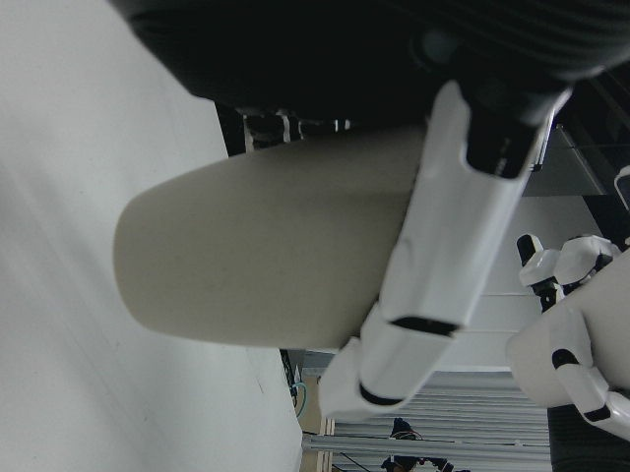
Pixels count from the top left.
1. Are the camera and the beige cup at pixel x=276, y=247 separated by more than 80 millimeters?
yep
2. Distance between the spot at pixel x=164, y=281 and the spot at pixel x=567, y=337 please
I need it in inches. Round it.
approx. 8 inches
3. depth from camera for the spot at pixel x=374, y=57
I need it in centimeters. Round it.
approx. 8 centimeters
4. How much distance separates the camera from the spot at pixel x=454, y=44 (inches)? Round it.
approx. 3 inches
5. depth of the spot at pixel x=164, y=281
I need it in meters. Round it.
approx. 0.13 meters
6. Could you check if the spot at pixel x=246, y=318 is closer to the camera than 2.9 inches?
nope
